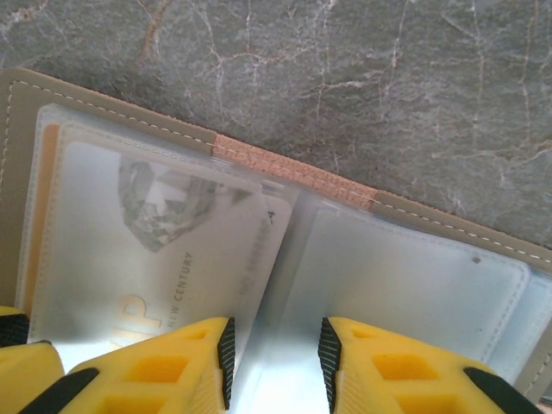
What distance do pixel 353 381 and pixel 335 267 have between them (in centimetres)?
2.7

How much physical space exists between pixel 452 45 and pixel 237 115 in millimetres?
53

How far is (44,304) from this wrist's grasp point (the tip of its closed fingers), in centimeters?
6.7

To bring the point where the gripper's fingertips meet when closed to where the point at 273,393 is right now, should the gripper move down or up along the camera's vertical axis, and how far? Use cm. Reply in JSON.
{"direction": "down", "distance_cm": 2.0}

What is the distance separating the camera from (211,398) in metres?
0.067

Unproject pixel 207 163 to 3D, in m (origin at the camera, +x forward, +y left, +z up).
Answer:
(0.084, 0.018, 0.010)

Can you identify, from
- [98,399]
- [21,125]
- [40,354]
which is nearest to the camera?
[98,399]

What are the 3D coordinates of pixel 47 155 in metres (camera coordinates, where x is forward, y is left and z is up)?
(0.088, 0.061, 0.013)

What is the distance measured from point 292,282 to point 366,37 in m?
0.063

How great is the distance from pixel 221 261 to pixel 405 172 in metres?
0.052

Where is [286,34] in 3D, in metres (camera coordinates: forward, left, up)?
(0.081, -0.002, 0.041)

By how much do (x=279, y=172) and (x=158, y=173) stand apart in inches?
1.18

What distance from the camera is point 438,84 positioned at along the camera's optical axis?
0.079 m

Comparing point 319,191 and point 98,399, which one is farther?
point 319,191

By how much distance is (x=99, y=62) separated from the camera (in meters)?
0.090

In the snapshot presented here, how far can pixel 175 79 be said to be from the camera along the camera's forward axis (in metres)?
0.088

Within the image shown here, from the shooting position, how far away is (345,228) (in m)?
0.083

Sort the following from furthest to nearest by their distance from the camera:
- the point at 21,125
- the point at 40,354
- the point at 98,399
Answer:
the point at 21,125 > the point at 40,354 > the point at 98,399

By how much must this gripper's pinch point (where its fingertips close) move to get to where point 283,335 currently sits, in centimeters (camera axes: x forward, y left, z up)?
(-0.1, -0.1, -0.1)

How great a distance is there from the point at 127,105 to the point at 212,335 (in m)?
0.064

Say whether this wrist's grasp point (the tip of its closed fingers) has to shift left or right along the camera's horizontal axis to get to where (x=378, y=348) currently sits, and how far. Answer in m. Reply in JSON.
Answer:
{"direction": "right", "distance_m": 0.020}

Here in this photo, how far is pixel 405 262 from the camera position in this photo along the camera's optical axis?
8.2 cm

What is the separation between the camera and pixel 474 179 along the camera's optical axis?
0.269 feet

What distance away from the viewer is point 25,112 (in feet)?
0.313

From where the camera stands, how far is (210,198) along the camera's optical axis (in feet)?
0.274

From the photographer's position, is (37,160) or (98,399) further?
(37,160)
